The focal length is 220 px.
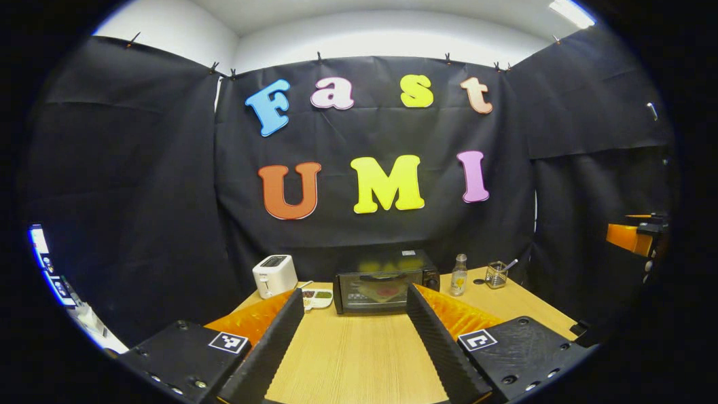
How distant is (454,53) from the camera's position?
3.230 ft

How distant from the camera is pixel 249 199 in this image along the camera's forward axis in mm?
974

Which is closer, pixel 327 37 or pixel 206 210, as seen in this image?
pixel 206 210

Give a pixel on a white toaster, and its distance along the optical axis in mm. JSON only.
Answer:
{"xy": [275, 275], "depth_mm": 731}

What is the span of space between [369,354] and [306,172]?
2.920ft

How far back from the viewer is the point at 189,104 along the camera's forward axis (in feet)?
2.319

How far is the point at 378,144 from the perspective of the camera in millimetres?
1013

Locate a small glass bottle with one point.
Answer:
[458,275]

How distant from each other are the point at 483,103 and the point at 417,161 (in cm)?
59.6

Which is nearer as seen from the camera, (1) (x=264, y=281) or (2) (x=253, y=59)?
(1) (x=264, y=281)

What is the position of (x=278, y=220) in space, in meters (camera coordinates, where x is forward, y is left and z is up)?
(1.001, 0.389, -0.103)

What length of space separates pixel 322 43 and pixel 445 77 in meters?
0.785

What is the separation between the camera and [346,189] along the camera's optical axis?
101.8 centimetres

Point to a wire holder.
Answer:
[496,275]

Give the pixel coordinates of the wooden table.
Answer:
[359, 369]

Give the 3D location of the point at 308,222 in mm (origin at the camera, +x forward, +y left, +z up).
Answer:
(1008, 242, -111)

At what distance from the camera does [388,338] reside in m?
0.509

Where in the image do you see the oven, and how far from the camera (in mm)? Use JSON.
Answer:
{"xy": [385, 280], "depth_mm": 613}

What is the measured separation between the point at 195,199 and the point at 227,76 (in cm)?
85.6

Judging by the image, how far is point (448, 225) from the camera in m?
0.996

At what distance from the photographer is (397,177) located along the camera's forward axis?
101.9cm
